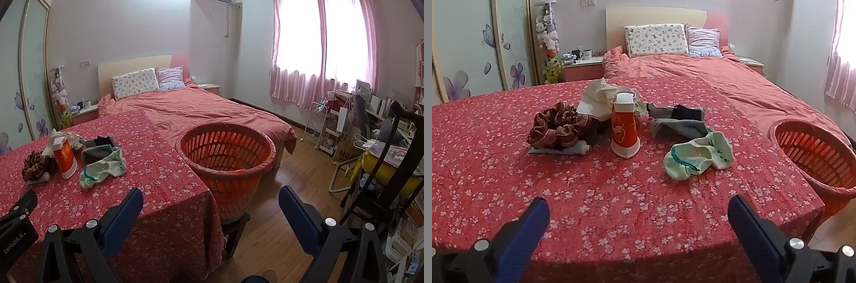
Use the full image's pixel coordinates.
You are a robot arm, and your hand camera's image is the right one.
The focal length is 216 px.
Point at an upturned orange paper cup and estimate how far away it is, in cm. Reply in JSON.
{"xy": [623, 127], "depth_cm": 33.4}
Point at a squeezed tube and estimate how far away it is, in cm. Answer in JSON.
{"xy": [570, 148], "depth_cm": 32.9}
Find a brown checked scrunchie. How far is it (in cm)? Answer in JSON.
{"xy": [558, 127], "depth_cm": 34.5}
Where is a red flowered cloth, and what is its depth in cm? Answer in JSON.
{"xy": [500, 178], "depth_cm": 27.6}
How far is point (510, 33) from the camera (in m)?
1.502
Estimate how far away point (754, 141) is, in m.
0.375
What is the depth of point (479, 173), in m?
0.282
